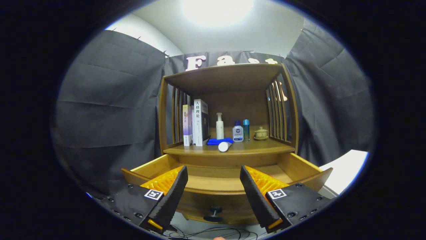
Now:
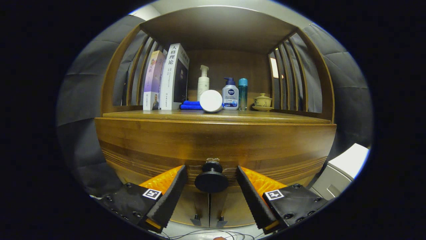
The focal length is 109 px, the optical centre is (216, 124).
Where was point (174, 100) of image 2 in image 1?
[203, 140]
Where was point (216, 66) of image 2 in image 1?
[227, 106]
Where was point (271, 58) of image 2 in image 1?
[267, 94]
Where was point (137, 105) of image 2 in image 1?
[179, 142]
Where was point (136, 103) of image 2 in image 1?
[178, 139]
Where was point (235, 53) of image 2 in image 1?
[240, 94]
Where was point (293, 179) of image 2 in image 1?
hidden
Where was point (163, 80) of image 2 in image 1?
[195, 127]
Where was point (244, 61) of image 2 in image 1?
[247, 100]
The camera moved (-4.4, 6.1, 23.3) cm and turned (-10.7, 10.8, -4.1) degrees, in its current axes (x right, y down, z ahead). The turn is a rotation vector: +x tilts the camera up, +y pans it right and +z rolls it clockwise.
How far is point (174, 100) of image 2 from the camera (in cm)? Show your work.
Match in image 1: (203, 140)
Lens distortion: too large to triangulate
Estimated depth ≈ 30.7 cm
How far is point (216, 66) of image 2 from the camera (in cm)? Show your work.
Match in image 1: (227, 106)
Lens distortion: too large to triangulate
Estimated depth ≈ 45.8 cm
